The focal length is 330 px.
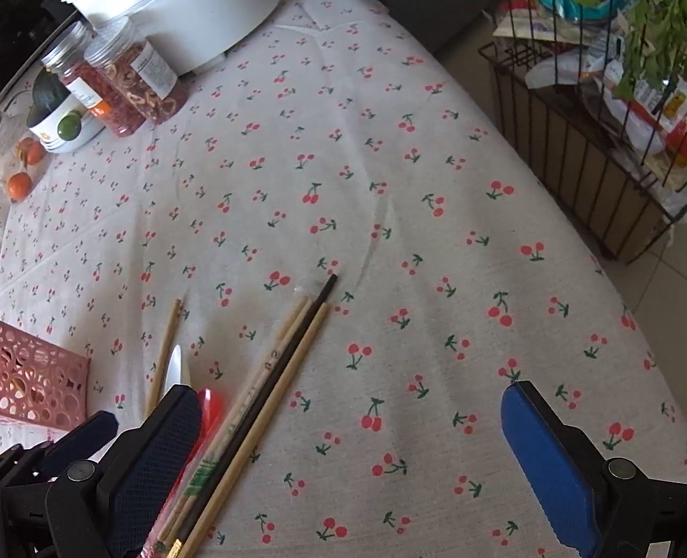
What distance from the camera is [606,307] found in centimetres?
17.7

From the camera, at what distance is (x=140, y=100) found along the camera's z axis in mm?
347

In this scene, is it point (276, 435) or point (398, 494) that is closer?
point (398, 494)

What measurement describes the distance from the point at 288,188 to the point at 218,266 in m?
0.076

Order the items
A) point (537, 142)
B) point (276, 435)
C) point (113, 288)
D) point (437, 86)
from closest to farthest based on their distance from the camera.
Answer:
point (276, 435)
point (437, 86)
point (113, 288)
point (537, 142)

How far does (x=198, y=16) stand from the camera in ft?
1.053

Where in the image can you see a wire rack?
(620, 135)

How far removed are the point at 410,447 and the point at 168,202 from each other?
27.9 cm

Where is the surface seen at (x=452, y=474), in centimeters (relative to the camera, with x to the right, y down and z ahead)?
(5.3, 9.6, 17.1)

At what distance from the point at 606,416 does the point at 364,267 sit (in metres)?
0.160

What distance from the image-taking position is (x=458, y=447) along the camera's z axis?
175mm

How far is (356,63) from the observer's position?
31.5cm

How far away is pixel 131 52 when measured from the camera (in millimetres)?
298

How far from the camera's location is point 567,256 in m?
0.196

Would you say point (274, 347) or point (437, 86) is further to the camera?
point (437, 86)

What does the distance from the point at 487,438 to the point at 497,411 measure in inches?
0.56

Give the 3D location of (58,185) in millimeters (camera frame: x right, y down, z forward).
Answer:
(-380, -121, 414)

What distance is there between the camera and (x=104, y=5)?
27.3cm
